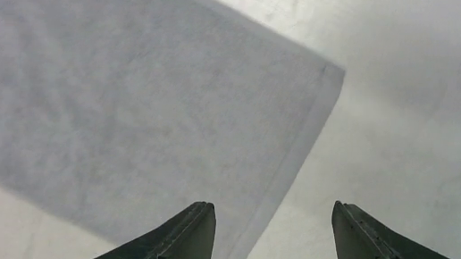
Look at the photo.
Along the tool axis, the light grey terry towel at [144, 103] sits beyond the tool tip by 147 millimetres.
Taken left-right from the claw, the light grey terry towel at [144, 103] is located 107 millimetres to the left.
